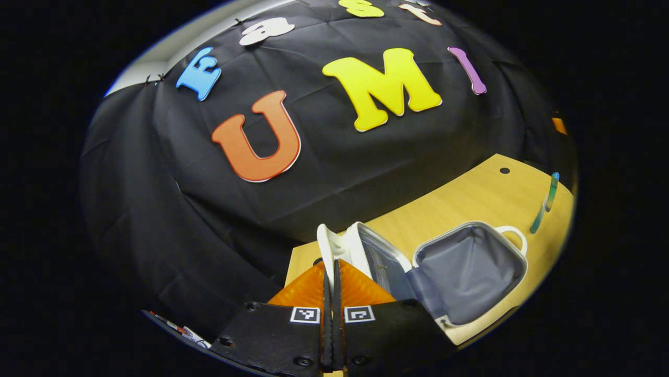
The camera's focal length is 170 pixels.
Could you estimate how far the counter at [460, 201] is from the camera?
Answer: 44.7 centimeters
Can you tell me whether the suitcase at [460, 272] or the spot at [215, 175] is closer to the camera?
Answer: the suitcase at [460, 272]
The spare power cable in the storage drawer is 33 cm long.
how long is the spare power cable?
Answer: The spare power cable is 33 cm long.
Estimate the true distance between the counter at [460, 201] and the suitcase at [460, 272].
Answer: 30.6 centimeters
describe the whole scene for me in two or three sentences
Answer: A fisheye wrist view shows a gripper with orange fingers and black-and-white square markers over a light wood table. An open case with a grey interior and a white handle sits by the fingertips, and a thin blue-green object lies near the right edge of the table. Behind it, a black cloth backdrop carries big colorful letters.
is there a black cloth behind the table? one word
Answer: Yes
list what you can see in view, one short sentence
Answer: I can see colorful letters on a black cloth, a wooden table, an open case with a grey interior, a thin blue-green object and the gripper's orange fingers.
What's the range from the camera to the spot at [307, 158]?
Answer: 48.9 centimeters
